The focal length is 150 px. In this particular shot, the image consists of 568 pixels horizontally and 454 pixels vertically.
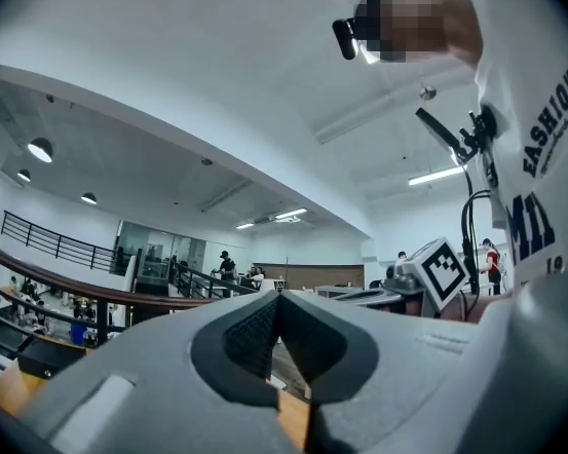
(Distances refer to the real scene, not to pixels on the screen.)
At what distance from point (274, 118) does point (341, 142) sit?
146.3 cm

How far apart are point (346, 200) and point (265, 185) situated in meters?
2.010

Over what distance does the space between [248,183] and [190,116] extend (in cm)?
289.4

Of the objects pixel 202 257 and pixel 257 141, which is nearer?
pixel 257 141

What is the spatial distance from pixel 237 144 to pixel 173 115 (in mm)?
621

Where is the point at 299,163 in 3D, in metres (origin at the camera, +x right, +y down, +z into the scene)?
(0.214, -0.868, 2.021)

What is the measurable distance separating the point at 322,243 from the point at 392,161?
3.339 metres

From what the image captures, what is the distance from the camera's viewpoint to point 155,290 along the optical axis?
452.0 cm

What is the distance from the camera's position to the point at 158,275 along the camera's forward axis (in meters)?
5.005

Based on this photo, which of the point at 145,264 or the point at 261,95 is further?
the point at 145,264

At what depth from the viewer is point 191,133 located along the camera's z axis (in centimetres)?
98.6

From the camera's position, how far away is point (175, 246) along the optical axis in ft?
17.854

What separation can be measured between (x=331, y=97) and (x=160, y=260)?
724.9 centimetres

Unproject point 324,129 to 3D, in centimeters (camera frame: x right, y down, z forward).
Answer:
(69.1, -164.4, 231.1)

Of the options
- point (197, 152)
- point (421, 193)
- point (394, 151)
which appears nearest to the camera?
point (197, 152)

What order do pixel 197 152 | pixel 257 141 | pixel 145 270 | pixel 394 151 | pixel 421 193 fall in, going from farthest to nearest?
pixel 145 270 → pixel 421 193 → pixel 394 151 → pixel 257 141 → pixel 197 152

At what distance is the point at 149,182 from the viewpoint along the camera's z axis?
399.6 centimetres

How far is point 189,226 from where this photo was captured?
5483 mm

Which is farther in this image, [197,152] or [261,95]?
[261,95]

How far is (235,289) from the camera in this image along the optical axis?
1.864 m

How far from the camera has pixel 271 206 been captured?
17.887ft

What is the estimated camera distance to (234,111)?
134.9cm

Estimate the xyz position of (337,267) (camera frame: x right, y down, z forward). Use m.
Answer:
(1.732, 1.335, 4.874)
